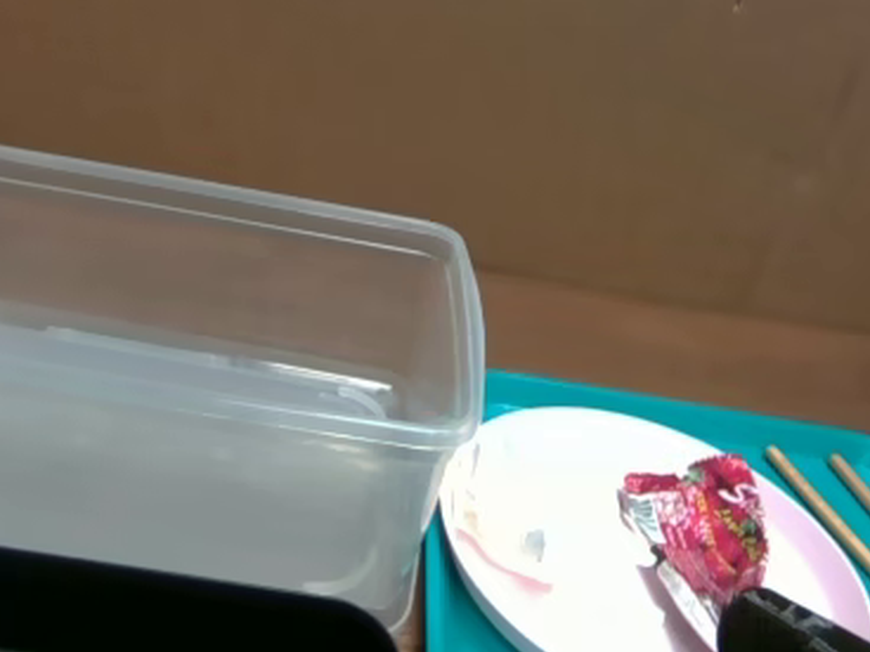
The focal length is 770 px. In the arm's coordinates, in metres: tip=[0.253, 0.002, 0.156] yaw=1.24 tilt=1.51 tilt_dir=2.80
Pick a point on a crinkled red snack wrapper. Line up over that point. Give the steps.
Crinkled red snack wrapper: at (698, 511)
Going straight down, the gripper lands: below the picture
Gap right in the picture ≈ 0.176 m
Gap up in the picture ≈ 0.195 m
Picture right, in the arm's axes = (cos(yaw), sin(yaw)) = (cos(1.24), sin(1.24)) = (0.325, 0.946)
Picture up, in the arm's axes = (-sin(yaw), cos(yaw)) = (-0.946, 0.325)
Move = gap right * picture right + gap up * picture up = 0.176 * (0.325, 0.946) + 0.195 * (-0.946, 0.325) = (-0.127, 0.230) m
New position = tip + move = (0.253, 0.002) + (-0.127, 0.230) = (0.126, 0.232) m
Length of the move = sqrt((-0.127)^2 + 0.230^2) = 0.263 m
Lined up before moving (within 0.02 m)? 0.263 >= 0.02, so no
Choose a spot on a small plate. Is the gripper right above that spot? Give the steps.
Small plate: at (599, 627)
Going straight down, the gripper lands: below the picture
Gap right in the picture ≈ 0.126 m
Gap up in the picture ≈ 0.147 m
Picture right, in the arm's axes = (cos(yaw), sin(yaw)) = (cos(1.24), sin(1.24)) = (0.325, 0.946)
Picture up, in the arm's axes = (-sin(yaw), cos(yaw)) = (-0.946, 0.325)
Move = gap right * picture right + gap up * picture up = 0.126 * (0.325, 0.946) + 0.147 * (-0.946, 0.325) = (-0.098, 0.167) m
New position = tip + move = (0.253, 0.002) + (-0.098, 0.167) = (0.155, 0.169) m
Length of the move = sqrt((-0.098)^2 + 0.167^2) = 0.194 m
Lined up (within 0.02 m)? 0.194 >= 0.02, so no
